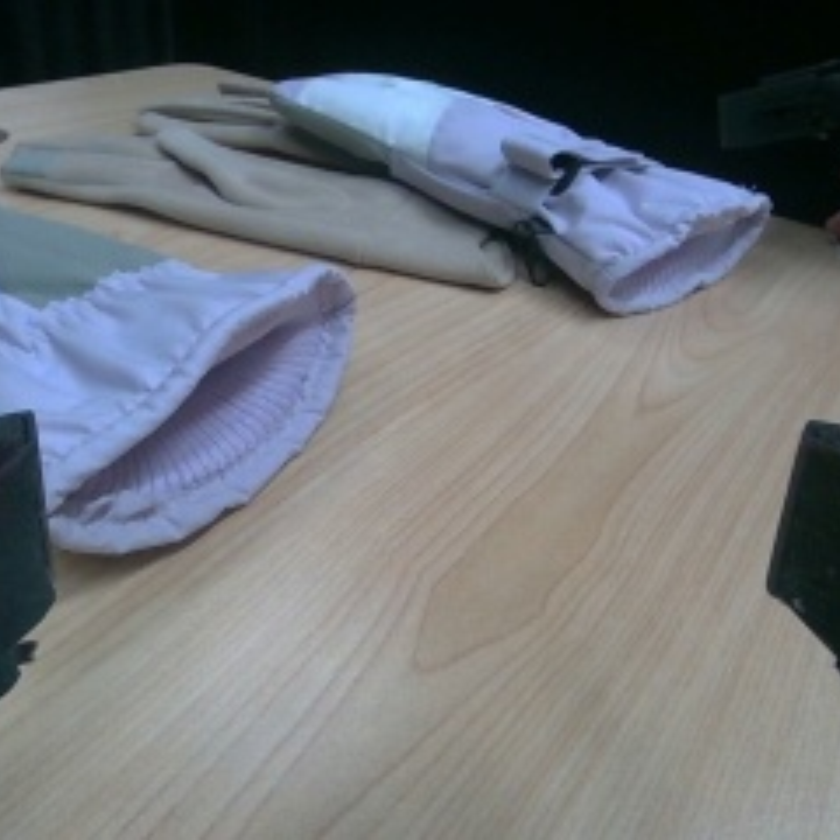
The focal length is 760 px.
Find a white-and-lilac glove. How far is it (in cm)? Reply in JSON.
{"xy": [642, 225], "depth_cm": 28.8}
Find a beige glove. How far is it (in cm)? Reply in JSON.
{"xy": [348, 218], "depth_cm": 33.9}
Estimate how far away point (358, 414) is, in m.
0.227
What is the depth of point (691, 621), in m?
0.170
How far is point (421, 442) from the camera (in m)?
0.217
